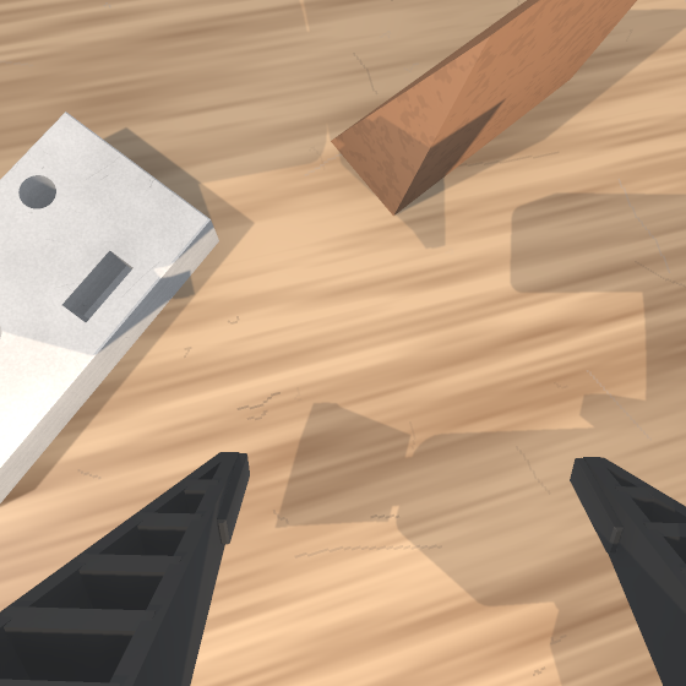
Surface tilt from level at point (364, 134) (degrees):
90°
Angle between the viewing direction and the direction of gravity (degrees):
10°
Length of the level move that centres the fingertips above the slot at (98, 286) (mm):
92mm
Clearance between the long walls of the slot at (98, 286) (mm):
8mm
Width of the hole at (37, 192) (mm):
10mm
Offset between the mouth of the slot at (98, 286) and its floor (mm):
15mm
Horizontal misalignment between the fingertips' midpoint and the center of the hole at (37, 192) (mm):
121mm
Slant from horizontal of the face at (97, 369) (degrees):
90°
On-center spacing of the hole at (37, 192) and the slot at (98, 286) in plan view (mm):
31mm
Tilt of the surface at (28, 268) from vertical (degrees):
90°
